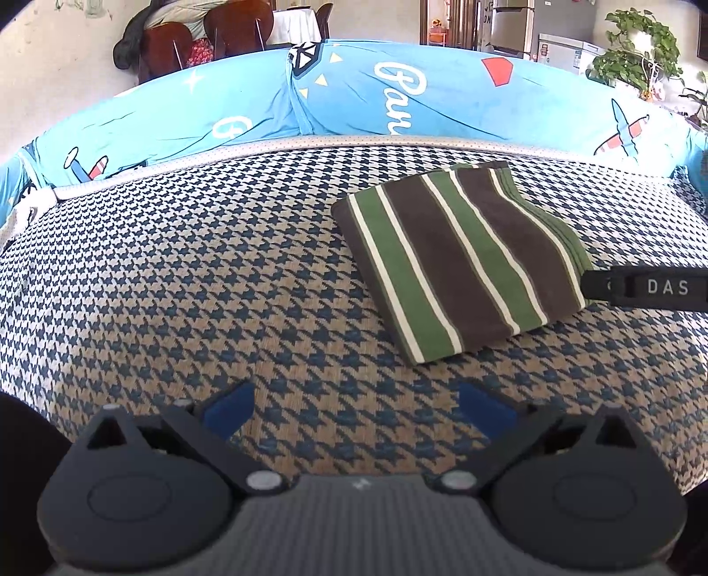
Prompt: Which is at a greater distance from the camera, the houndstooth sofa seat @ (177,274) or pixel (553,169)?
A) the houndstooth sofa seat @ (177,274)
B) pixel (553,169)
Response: B

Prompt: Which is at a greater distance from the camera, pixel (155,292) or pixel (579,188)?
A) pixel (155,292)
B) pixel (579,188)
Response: B

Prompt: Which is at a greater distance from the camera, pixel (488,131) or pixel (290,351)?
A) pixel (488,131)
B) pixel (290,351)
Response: A

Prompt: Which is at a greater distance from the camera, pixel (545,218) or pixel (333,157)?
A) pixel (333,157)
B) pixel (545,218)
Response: A

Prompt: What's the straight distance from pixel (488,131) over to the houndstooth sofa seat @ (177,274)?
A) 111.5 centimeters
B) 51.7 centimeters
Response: B

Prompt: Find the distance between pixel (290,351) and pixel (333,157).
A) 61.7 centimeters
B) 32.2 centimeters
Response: B

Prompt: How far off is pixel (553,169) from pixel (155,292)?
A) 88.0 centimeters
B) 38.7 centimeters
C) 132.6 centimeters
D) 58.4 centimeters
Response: D

